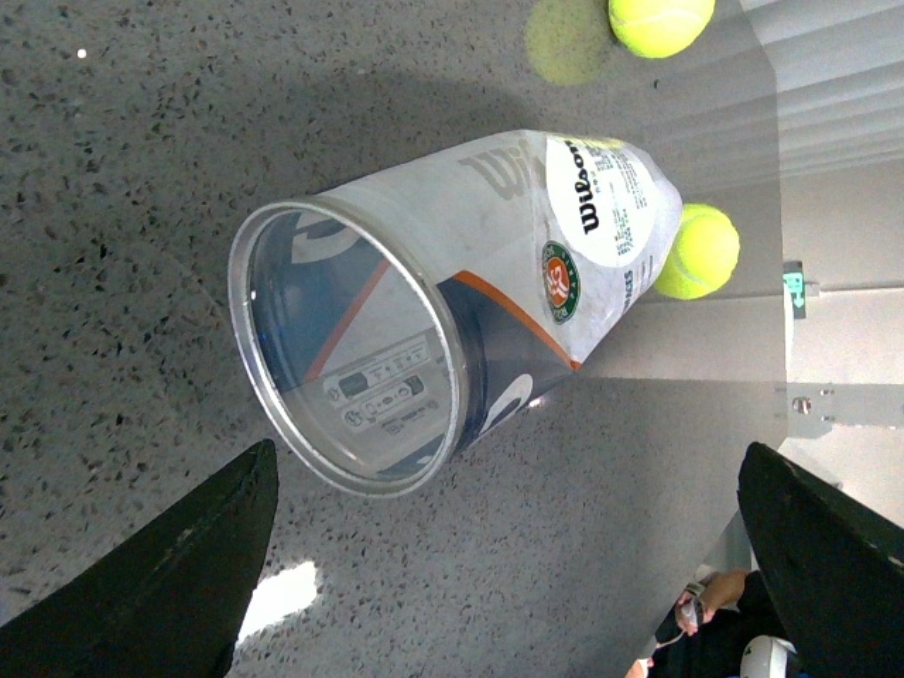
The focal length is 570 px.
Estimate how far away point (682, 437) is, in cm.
52.2
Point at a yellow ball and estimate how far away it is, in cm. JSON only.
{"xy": [701, 262], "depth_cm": 38.0}
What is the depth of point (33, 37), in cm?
12.0
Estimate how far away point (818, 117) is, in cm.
112.7
